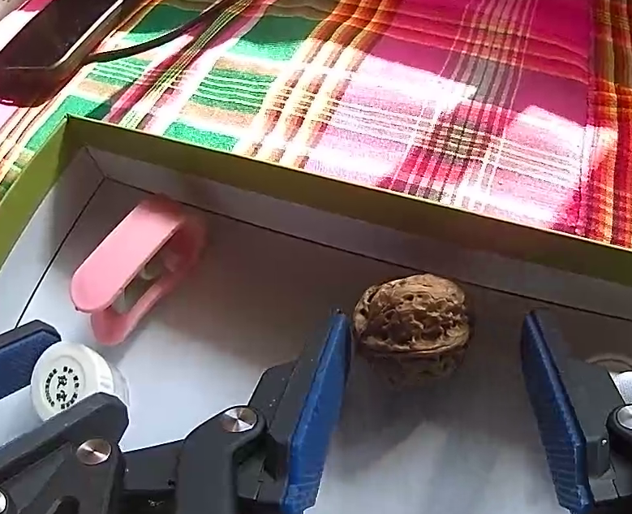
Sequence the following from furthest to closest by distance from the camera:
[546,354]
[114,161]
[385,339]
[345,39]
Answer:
[345,39], [114,161], [385,339], [546,354]

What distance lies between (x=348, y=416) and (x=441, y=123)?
0.359ft

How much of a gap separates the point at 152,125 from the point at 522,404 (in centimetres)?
17.3

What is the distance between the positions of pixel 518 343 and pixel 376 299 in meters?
0.045

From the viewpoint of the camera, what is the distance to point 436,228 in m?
0.124

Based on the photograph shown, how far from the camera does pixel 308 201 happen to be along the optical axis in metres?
0.138

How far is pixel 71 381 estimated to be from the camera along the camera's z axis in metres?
0.126

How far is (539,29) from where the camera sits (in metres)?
0.200

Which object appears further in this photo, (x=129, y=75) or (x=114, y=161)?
(x=129, y=75)

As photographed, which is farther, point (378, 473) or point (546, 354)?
point (378, 473)

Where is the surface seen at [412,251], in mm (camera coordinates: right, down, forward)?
(27, -2, 138)

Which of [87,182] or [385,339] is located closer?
[385,339]

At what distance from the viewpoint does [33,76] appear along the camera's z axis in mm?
223

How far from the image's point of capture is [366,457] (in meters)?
0.124

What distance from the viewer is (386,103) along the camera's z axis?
18.4 cm

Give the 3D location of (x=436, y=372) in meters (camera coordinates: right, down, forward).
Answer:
(0.028, 0.028, 0.117)

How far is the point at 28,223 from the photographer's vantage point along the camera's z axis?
0.155 meters

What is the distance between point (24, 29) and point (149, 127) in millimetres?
151

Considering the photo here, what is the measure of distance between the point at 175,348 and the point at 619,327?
0.132 m

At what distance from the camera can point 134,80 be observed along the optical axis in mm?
219

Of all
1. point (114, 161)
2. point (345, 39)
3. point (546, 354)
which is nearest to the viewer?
point (546, 354)

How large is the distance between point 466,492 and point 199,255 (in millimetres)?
105

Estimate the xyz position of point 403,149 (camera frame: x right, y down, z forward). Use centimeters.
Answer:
(3.1, -3.8, 17.3)
